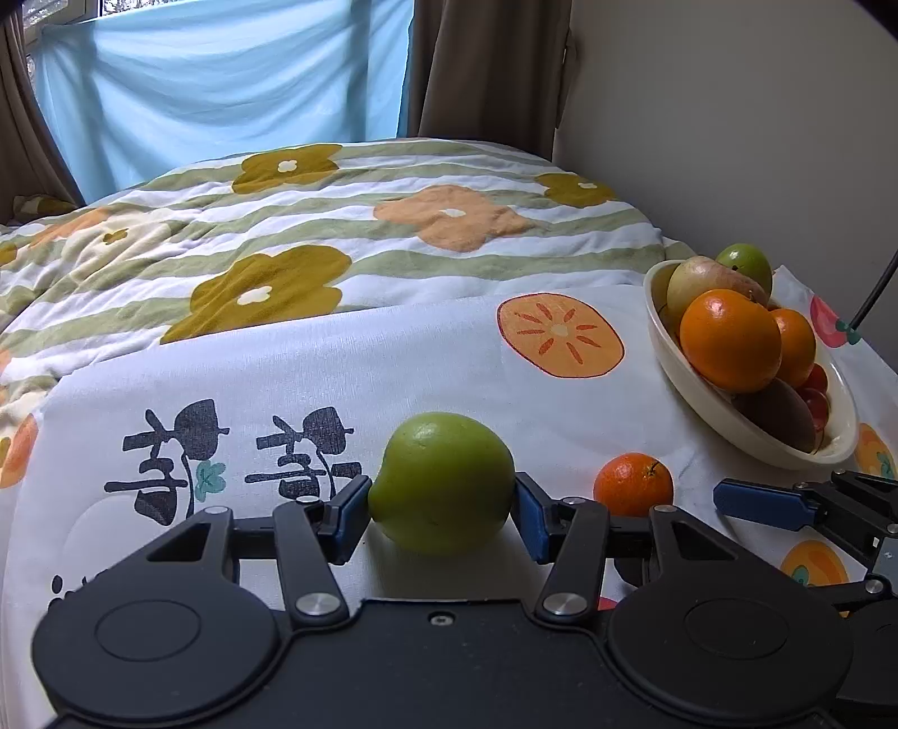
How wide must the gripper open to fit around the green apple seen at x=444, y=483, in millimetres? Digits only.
44
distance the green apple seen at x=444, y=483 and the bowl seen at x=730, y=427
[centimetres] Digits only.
16.7
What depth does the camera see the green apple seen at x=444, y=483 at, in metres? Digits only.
0.121
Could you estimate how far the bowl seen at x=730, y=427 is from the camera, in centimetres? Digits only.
18.5
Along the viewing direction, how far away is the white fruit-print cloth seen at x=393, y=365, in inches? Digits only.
8.8
